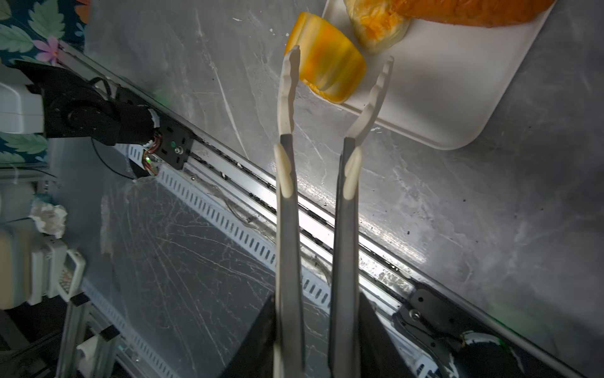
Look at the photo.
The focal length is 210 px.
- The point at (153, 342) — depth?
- Somewhere near 459 mm.
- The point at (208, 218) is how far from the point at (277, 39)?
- 295 mm
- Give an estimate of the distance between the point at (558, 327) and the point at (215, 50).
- It's about 566 mm.
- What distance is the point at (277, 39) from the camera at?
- 304 mm, roughly.
